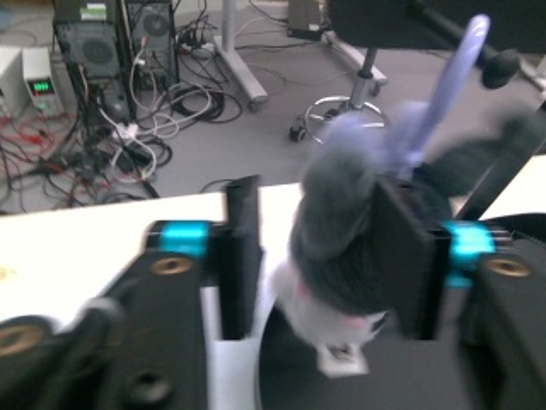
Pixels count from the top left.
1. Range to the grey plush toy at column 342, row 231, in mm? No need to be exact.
109
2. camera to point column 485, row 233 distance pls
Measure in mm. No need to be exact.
81
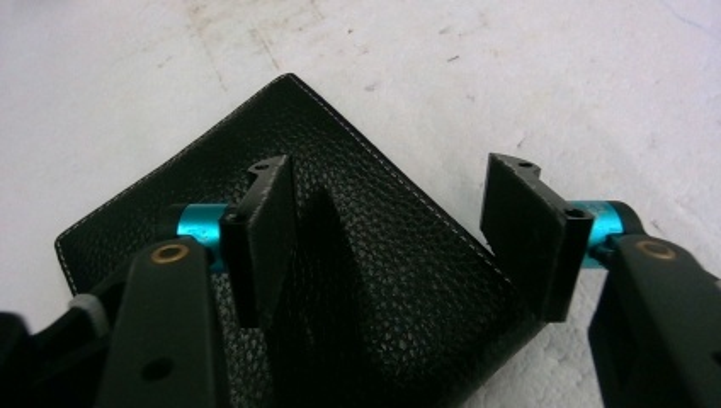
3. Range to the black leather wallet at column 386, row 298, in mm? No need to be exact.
90
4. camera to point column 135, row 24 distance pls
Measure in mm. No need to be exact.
174
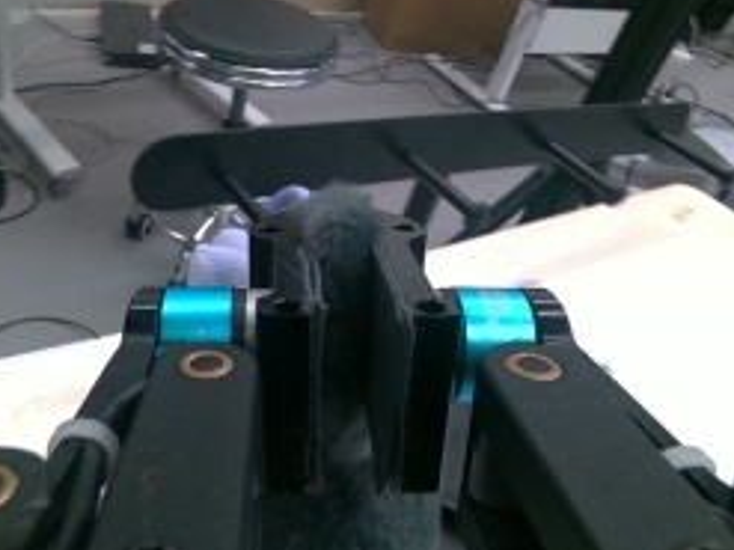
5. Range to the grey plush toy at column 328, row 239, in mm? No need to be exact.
110
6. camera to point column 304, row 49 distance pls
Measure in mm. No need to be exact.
1058
